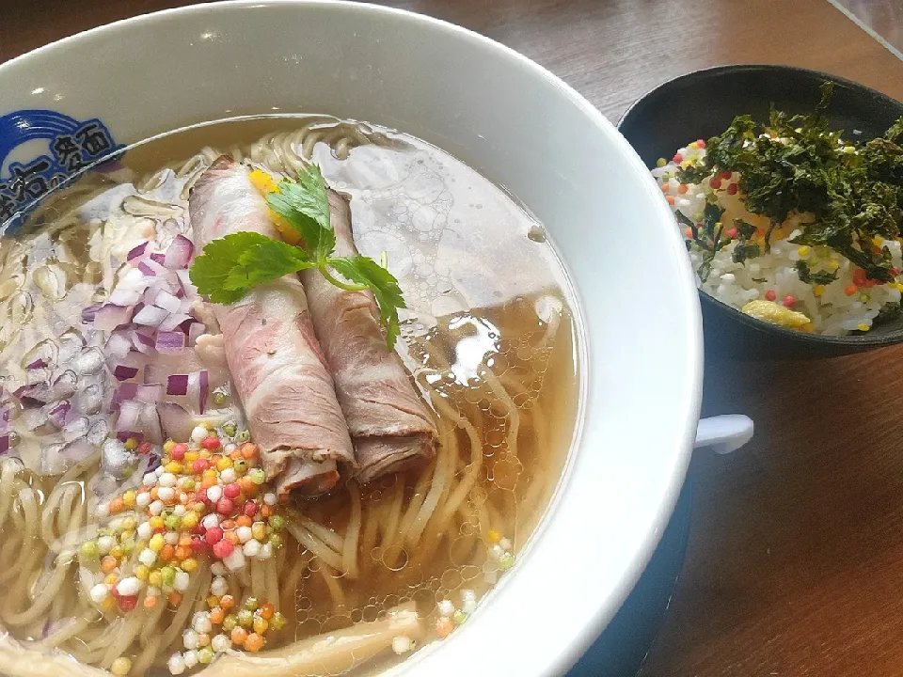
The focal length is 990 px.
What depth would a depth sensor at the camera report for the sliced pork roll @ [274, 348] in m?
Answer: 0.290 meters
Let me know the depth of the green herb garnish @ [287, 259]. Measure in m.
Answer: 0.294 meters
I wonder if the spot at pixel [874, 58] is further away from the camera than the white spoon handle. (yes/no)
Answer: yes
